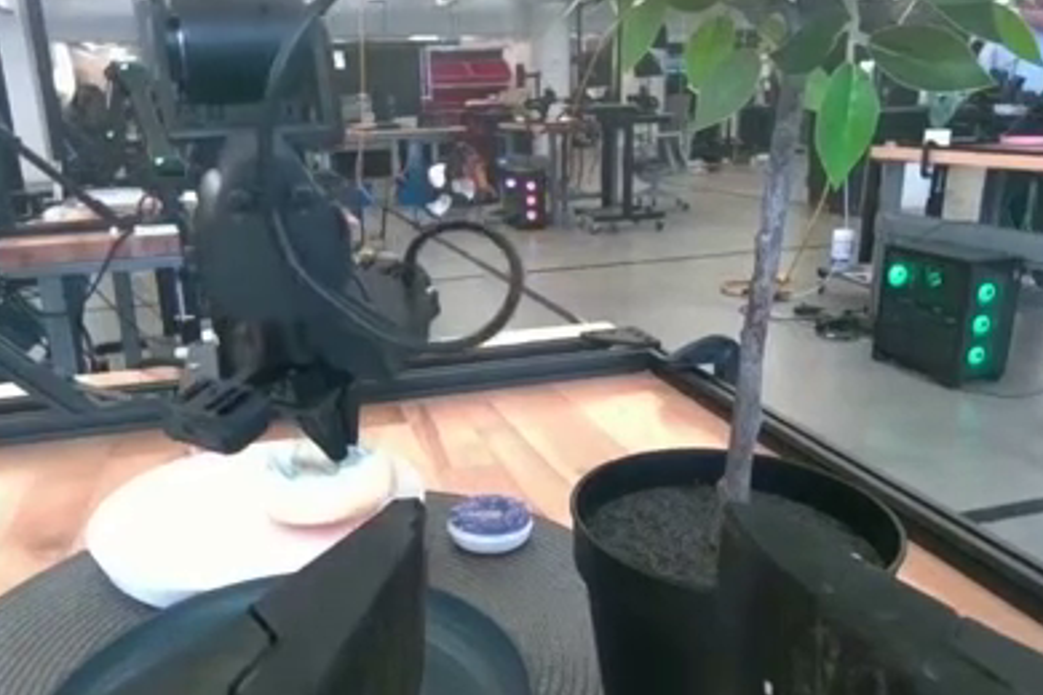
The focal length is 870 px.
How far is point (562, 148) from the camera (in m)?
4.522
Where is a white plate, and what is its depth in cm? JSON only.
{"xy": [164, 541], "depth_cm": 49.8}
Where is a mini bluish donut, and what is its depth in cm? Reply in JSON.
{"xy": [490, 522], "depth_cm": 51.0}
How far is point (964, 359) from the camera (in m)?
3.389
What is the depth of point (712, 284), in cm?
388.5
